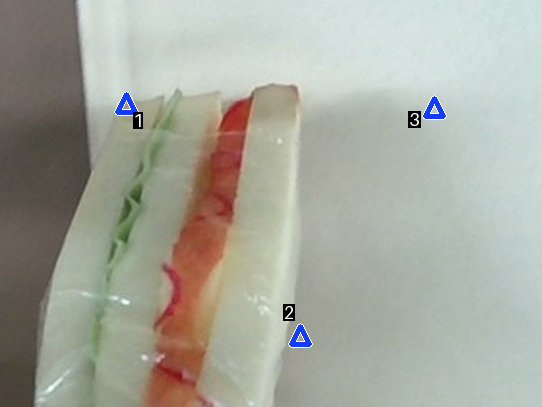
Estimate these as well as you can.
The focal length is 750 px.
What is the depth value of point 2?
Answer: about 22.9 cm
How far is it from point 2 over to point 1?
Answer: about 8.7 cm
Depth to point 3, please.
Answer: about 21.0 cm
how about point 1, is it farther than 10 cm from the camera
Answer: yes
